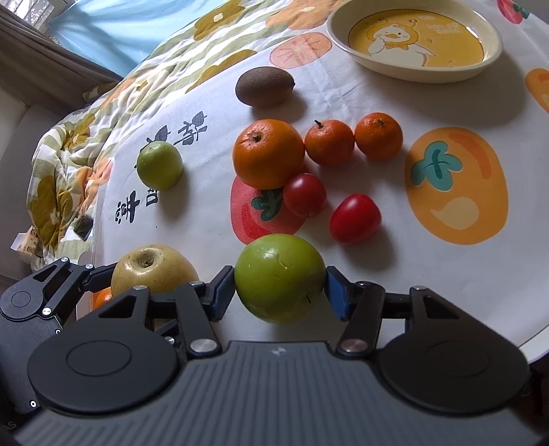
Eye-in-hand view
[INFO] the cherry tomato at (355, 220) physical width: 3.5 cm
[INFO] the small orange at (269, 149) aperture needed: 5.6 cm
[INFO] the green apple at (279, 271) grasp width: 4.5 cm
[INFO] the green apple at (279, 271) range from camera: 11.6 cm
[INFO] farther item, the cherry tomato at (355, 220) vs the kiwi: The kiwi
